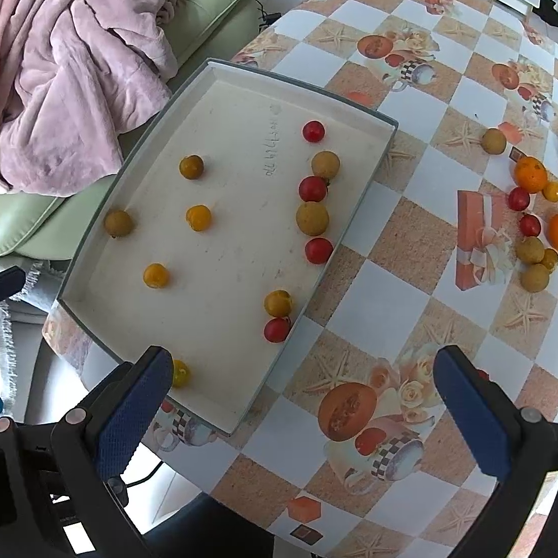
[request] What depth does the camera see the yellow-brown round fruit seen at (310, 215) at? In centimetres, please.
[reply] 23.6cm
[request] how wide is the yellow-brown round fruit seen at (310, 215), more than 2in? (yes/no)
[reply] no
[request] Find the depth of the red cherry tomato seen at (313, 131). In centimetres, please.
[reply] 25.6cm
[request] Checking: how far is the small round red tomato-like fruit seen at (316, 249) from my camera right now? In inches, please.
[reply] 9.3in
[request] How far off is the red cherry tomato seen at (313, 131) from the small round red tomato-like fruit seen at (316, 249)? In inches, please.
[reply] 4.2in
